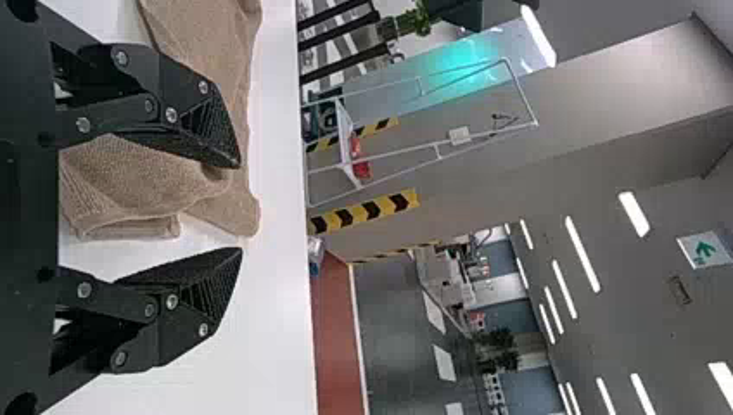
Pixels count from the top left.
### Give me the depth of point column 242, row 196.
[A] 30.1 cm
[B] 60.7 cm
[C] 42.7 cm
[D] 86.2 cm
C

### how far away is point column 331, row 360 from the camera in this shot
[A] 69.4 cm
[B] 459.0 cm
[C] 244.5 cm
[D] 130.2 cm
C

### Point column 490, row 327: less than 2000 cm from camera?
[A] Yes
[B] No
A

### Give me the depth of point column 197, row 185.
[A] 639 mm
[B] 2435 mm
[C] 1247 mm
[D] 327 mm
D

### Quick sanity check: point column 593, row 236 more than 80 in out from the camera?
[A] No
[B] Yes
B

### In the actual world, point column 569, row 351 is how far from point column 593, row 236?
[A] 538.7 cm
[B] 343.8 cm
A

